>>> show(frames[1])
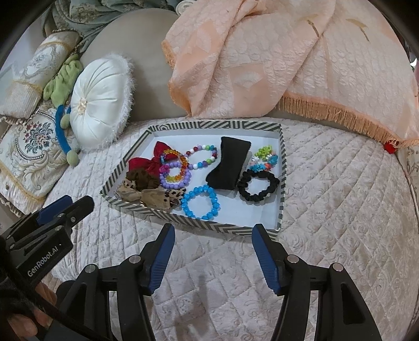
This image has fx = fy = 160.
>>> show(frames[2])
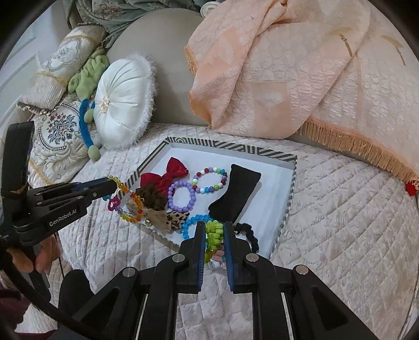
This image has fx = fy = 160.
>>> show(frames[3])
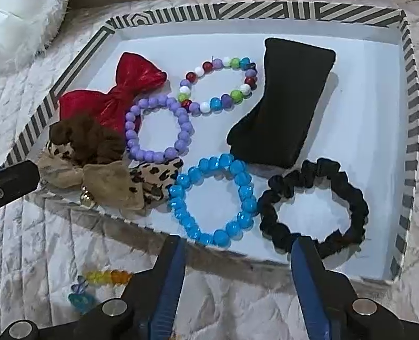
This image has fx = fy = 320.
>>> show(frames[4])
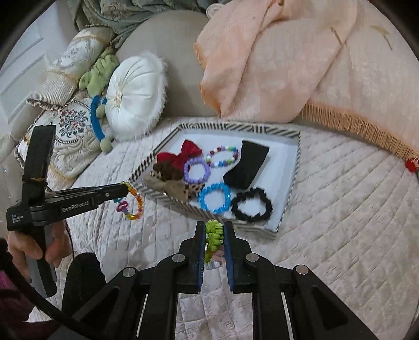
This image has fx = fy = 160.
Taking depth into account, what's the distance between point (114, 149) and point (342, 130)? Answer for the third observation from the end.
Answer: 28.7 in
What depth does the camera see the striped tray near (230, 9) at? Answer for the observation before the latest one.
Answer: 11.4 in
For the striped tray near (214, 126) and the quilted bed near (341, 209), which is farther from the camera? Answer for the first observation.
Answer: the striped tray
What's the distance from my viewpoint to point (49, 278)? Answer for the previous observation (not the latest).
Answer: 8.9 in
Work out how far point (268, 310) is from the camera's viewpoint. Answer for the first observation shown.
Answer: 5.4 in
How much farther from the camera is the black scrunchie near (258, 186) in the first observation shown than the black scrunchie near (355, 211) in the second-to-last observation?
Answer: 3.1 in
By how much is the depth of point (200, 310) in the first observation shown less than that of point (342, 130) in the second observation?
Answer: 3.2 in
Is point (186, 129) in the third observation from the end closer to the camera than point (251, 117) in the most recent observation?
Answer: no
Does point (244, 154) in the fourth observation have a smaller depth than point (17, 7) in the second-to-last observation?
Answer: yes
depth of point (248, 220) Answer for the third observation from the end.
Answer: 9.9 in
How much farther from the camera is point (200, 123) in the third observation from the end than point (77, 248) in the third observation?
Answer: 11.4 in
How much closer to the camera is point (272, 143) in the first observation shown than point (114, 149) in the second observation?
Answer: 9.8 in
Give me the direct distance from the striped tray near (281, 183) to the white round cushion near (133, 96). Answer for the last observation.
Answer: 21.5 in
